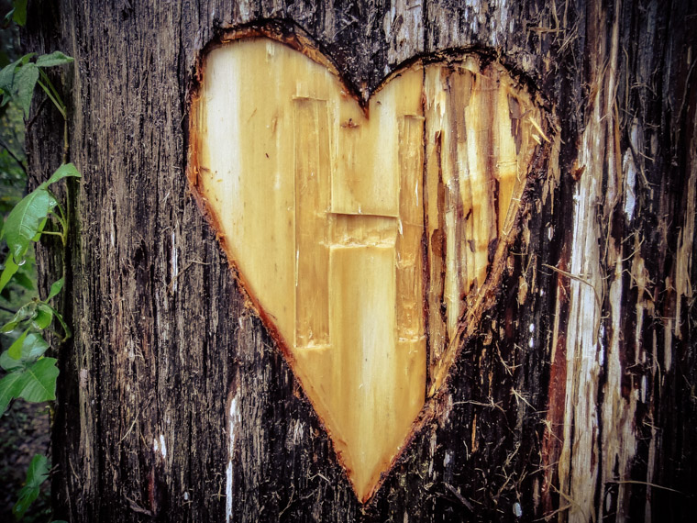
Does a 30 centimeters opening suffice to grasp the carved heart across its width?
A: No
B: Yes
B
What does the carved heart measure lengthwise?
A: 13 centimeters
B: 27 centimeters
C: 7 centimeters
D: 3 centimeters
B
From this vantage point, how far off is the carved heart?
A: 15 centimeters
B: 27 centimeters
B
